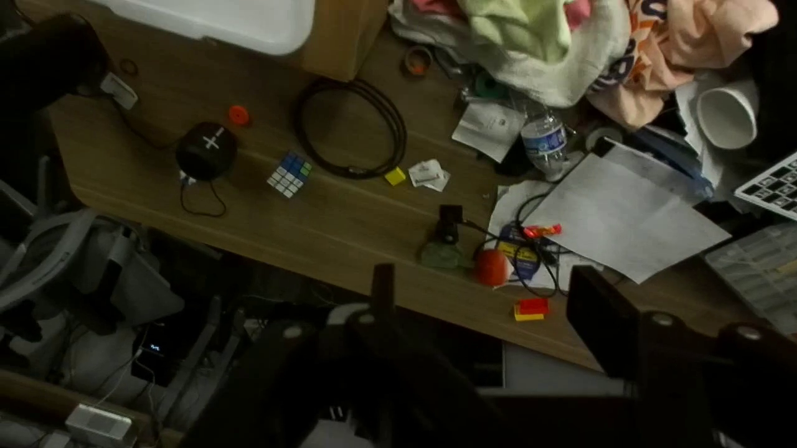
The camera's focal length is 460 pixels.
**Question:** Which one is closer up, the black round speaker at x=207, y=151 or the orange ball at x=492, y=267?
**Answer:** black round speaker

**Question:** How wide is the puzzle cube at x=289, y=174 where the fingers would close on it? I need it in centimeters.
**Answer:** 6.0

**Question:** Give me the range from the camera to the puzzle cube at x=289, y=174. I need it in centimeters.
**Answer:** 88.7

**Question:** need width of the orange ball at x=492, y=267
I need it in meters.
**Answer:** 0.079

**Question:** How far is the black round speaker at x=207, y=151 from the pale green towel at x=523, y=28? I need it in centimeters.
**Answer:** 58.0

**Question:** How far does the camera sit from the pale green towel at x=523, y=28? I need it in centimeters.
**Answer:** 59.0

